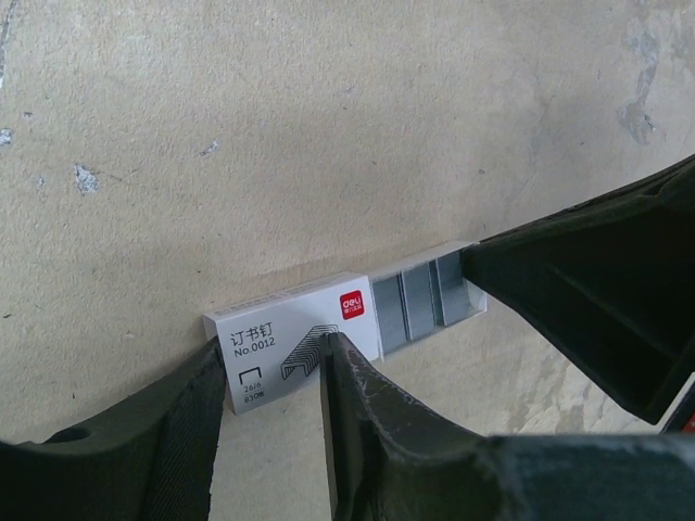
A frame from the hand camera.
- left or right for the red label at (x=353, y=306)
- Right
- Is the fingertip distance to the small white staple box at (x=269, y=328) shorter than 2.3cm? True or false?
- True
